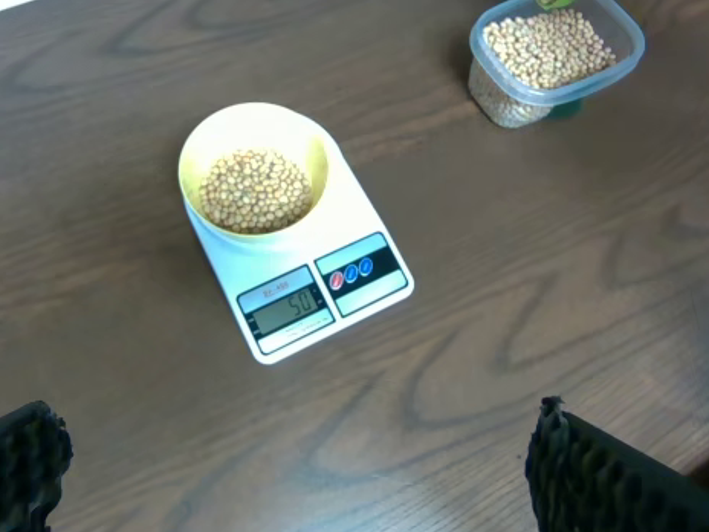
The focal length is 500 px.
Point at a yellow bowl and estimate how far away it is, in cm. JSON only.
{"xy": [249, 126], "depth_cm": 41.5}
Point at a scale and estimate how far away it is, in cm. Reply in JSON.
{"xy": [315, 275], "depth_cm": 42.4}
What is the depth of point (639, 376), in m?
0.428
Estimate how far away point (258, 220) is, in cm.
40.7
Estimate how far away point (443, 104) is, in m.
0.520
